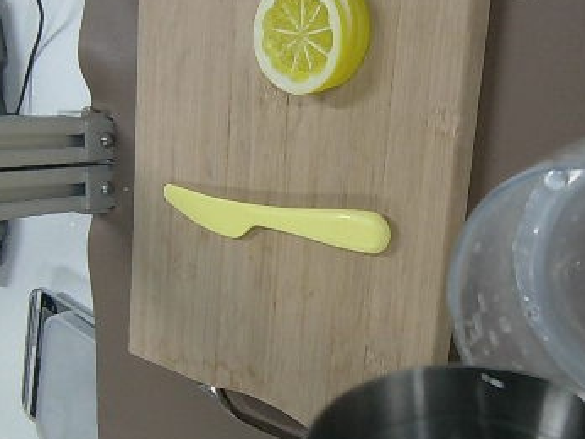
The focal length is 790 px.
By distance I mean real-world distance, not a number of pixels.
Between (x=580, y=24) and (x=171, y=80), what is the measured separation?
257 millimetres

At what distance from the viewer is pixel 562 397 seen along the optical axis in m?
0.182

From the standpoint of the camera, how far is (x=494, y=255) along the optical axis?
180mm

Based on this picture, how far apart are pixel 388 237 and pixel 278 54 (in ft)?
0.363

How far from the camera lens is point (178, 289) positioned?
0.519 m

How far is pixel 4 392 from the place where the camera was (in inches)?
36.32

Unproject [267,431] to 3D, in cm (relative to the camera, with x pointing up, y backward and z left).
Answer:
(-13.5, -50.1, 1.5)

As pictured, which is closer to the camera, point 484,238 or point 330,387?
point 484,238

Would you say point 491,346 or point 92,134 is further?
point 92,134

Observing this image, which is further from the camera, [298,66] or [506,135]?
[298,66]

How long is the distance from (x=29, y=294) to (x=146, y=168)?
0.400m

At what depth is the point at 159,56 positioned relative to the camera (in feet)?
1.658

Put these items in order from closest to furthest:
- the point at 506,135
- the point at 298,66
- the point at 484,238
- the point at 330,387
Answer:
the point at 484,238 < the point at 506,135 < the point at 298,66 < the point at 330,387

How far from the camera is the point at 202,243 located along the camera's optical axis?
0.500 meters

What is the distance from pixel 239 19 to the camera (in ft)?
1.498

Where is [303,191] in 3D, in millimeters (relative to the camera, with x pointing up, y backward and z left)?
(15, -439, -6)

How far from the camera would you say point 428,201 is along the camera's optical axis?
1.269 feet

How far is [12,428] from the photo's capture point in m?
0.921

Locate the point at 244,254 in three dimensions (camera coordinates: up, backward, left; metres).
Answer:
(-0.021, -0.476, 0.028)

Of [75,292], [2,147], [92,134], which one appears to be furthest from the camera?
[75,292]

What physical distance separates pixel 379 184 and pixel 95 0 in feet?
0.873

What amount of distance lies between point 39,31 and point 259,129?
1.365 ft

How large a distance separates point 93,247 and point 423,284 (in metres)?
0.289
